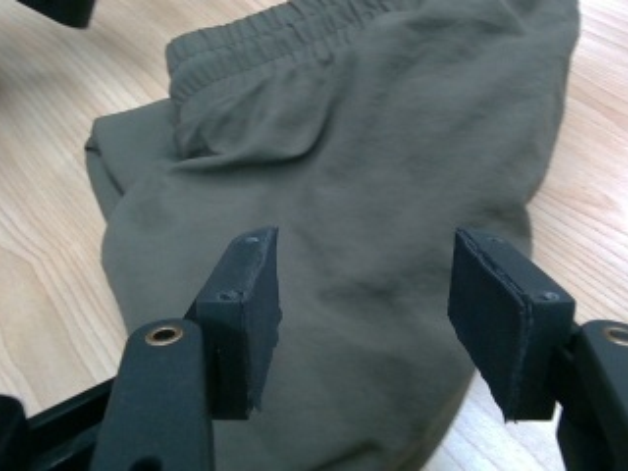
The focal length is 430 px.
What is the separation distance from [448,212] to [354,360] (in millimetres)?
55

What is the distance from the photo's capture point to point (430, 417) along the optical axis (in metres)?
0.116

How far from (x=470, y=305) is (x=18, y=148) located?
0.867 ft

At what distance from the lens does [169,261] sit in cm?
15.2

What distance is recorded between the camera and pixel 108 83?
272 millimetres

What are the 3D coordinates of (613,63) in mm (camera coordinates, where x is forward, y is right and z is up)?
(237, 172, 99)

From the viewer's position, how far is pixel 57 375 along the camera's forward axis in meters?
0.173

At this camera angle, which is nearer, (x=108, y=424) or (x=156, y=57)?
(x=108, y=424)

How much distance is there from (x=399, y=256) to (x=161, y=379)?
8.9 cm

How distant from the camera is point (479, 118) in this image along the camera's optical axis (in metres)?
0.146

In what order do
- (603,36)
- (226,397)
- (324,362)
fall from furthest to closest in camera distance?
(603,36)
(324,362)
(226,397)

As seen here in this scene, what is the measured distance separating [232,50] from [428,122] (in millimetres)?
94

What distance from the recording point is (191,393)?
56 millimetres

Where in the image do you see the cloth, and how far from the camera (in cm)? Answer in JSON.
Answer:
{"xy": [358, 197], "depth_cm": 15.3}

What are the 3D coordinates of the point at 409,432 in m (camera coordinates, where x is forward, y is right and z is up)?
(0.116, 0.026, -0.054)

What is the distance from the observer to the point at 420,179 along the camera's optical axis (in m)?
0.147

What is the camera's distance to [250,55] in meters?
0.183

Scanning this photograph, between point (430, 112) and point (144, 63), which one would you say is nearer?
point (430, 112)
